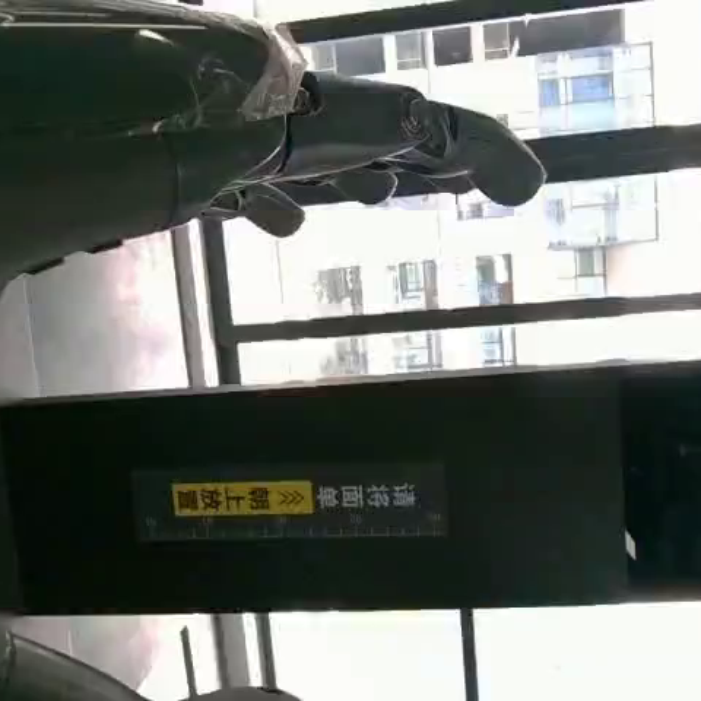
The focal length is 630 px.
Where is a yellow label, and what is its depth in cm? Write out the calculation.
Position in the image: (213, 497)
Edges: (173, 500), (313, 497)
Size in the image = sqrt((313 - 173)**2 + (500 - 497)**2) = 140 px
Real size ~ 9.1 cm
Depth = focal length * real size / size in the image = 630 * 9.1 / 140 = 41.0 cm
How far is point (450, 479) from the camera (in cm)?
37.4
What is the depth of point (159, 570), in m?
0.41
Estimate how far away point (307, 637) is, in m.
2.55
